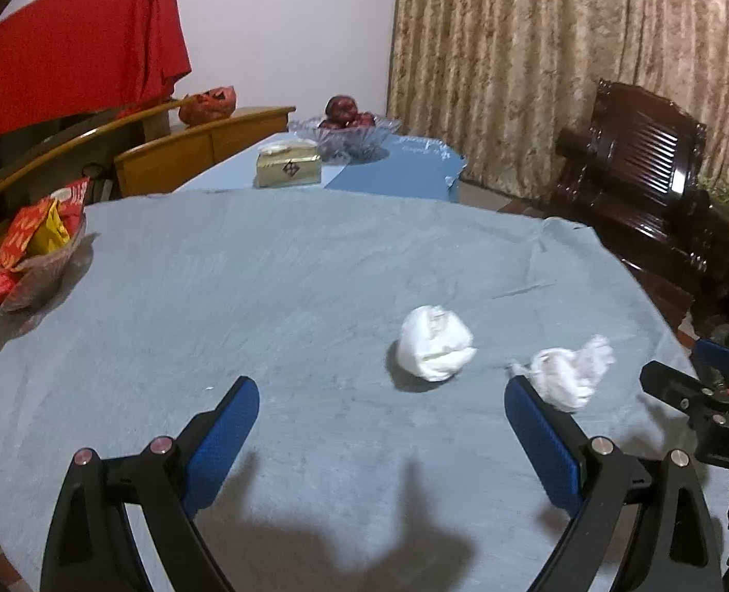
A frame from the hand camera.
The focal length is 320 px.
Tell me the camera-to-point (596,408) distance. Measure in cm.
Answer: 18.9
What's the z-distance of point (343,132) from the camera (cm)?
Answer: 59.4
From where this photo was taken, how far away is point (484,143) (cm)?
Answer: 192.1
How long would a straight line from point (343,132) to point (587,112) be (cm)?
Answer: 170.7
